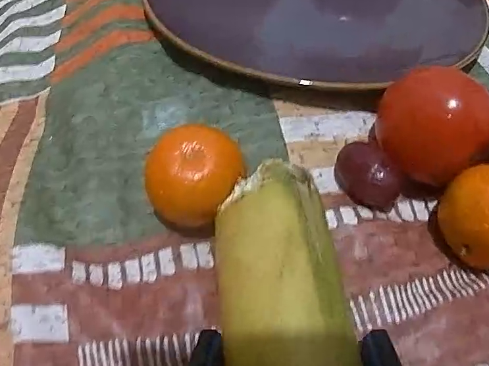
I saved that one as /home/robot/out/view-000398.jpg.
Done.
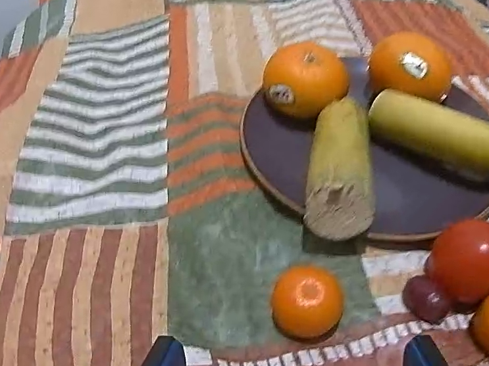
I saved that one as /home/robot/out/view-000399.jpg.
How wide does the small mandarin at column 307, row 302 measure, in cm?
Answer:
3.5 cm.
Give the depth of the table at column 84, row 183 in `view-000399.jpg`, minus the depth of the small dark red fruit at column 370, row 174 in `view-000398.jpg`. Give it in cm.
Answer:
12.4 cm.
